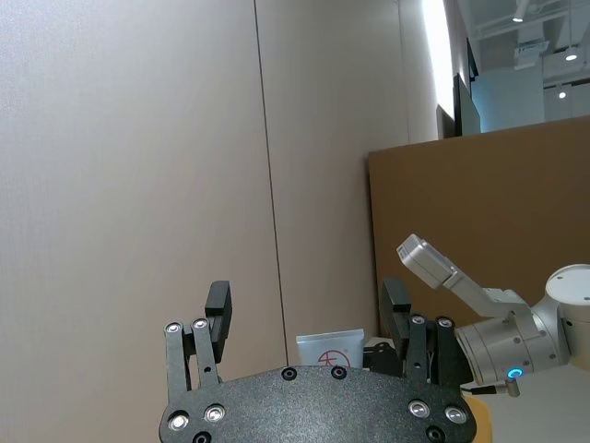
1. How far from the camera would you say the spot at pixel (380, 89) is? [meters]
About 1.152 meters
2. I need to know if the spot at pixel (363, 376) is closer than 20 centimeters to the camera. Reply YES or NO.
YES
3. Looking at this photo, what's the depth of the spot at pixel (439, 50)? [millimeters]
About 2142 millimeters
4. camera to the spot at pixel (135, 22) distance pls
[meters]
About 0.405 meters
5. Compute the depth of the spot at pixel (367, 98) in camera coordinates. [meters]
About 1.042 meters
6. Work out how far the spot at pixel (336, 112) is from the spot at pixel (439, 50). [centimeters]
About 167.2 centimeters
